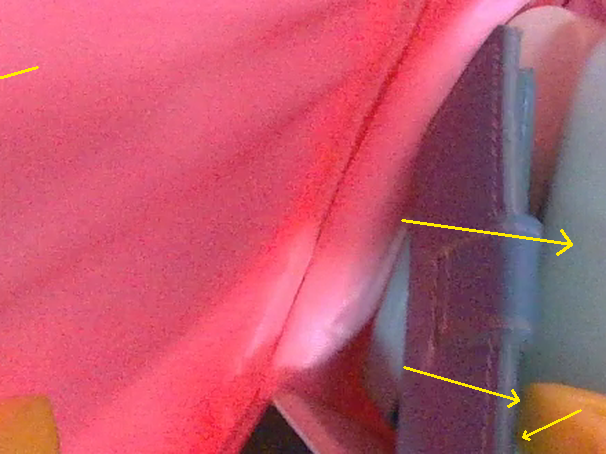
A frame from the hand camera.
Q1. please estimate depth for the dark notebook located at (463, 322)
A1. 9.0 cm

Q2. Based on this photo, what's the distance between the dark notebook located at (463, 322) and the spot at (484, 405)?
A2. 1.4 cm

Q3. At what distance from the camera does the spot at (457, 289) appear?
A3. 9.3 cm

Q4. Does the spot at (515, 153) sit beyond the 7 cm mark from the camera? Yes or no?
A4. yes

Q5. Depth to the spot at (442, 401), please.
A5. 9.2 cm

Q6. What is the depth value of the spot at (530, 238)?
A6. 8.5 cm

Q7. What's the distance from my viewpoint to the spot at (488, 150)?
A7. 9.3 cm

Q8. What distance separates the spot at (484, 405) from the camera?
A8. 8.2 cm

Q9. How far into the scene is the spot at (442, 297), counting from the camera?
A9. 9.7 cm

